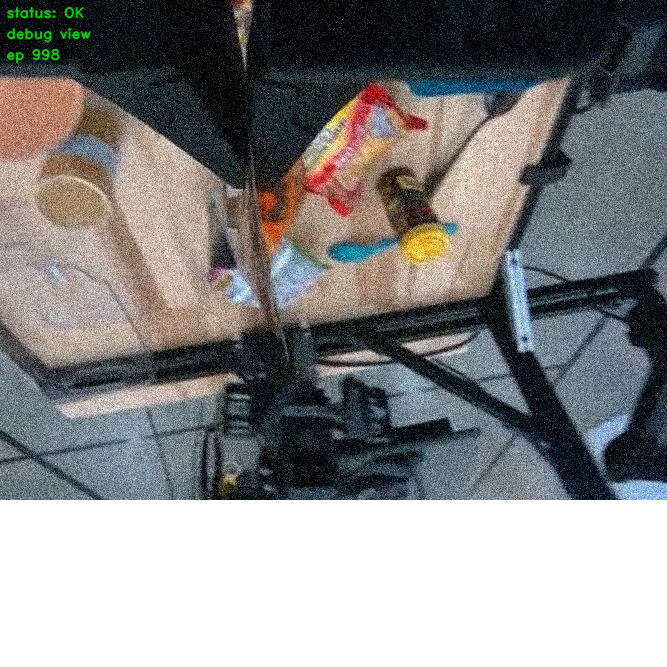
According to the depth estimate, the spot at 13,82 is 1.2 feet from the camera.
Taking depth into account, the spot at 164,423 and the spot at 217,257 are 9.0 feet apart.
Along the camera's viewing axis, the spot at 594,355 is 10.1 feet out.
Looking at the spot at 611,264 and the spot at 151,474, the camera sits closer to the spot at 611,264.
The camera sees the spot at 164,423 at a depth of 9.2 feet.
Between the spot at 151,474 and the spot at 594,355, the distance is 10.8 feet.
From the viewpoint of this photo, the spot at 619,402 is 12.6 feet away.
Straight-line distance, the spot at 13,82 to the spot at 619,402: 14.8 feet.
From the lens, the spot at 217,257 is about 1.5 feet away.
